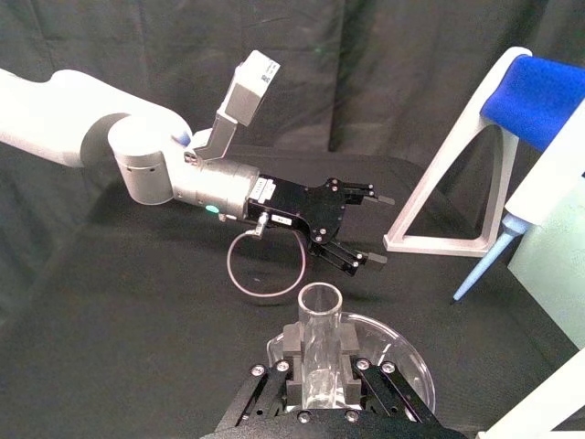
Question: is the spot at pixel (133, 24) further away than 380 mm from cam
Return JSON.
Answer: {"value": true}

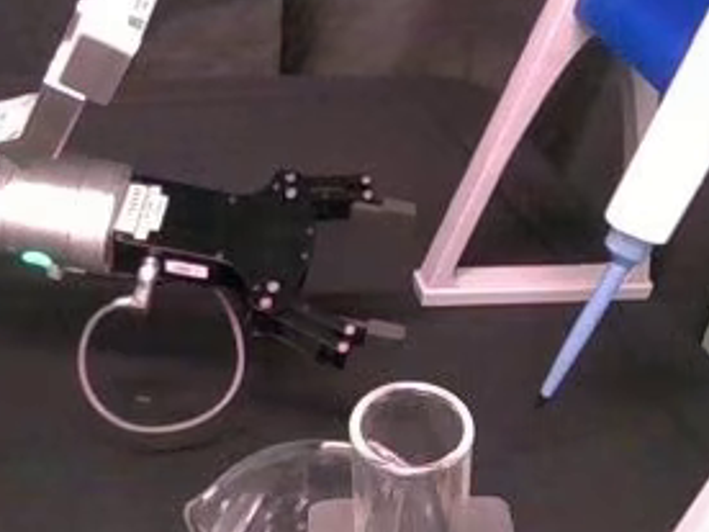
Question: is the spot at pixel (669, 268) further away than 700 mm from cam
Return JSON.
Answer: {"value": true}

